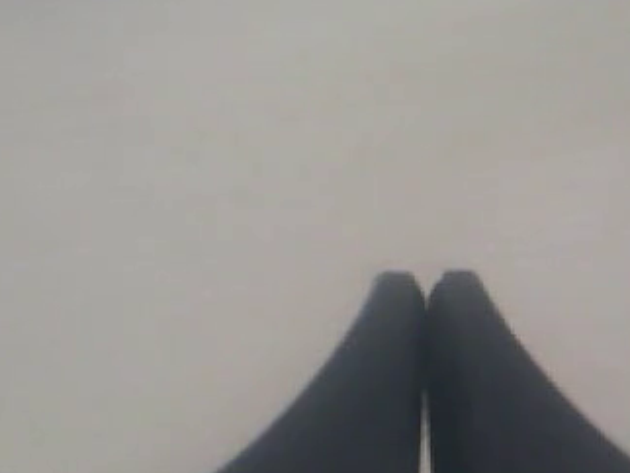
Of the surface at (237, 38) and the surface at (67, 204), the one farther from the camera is the surface at (237, 38).
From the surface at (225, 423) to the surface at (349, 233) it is ten centimetres.
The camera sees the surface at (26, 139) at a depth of fifty-three centimetres.
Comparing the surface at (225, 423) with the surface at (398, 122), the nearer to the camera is the surface at (225, 423).
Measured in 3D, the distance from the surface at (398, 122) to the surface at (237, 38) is fifteen centimetres.
